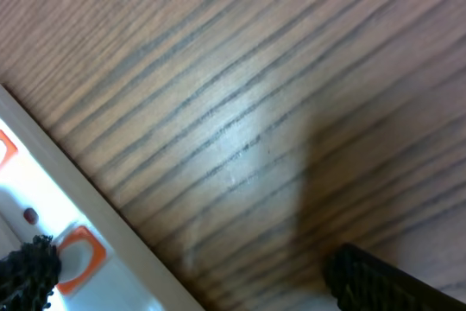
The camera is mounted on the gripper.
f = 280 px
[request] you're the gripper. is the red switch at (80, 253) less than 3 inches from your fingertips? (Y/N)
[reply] Y
